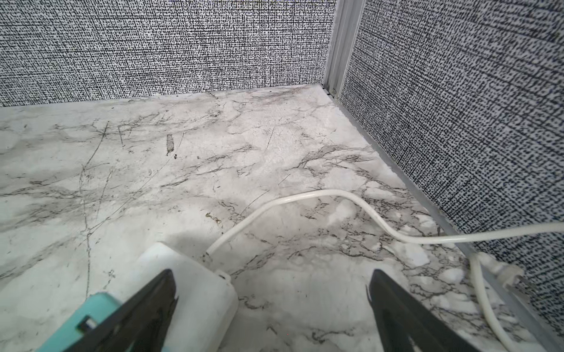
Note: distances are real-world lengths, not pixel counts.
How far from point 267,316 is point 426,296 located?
135 millimetres

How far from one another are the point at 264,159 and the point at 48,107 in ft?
1.298

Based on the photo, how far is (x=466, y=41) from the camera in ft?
0.751

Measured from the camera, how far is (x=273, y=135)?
313 millimetres

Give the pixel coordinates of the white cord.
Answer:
[304, 195]

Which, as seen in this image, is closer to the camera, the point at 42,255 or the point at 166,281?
the point at 166,281

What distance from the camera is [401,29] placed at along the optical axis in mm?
307

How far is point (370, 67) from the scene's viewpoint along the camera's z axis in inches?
14.91

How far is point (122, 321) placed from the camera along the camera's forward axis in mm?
65

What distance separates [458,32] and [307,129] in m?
0.210

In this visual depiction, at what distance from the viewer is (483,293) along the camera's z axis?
16.3 cm

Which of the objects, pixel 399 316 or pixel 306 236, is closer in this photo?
pixel 399 316

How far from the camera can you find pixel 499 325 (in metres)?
0.151

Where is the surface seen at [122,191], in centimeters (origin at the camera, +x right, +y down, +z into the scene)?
(-17.7, 2.2, 23.0)

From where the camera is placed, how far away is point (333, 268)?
178 mm

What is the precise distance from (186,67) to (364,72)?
0.360 m

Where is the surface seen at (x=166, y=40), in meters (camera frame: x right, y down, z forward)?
(-0.199, -0.225, 0.363)

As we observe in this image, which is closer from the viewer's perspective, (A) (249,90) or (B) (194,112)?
(B) (194,112)
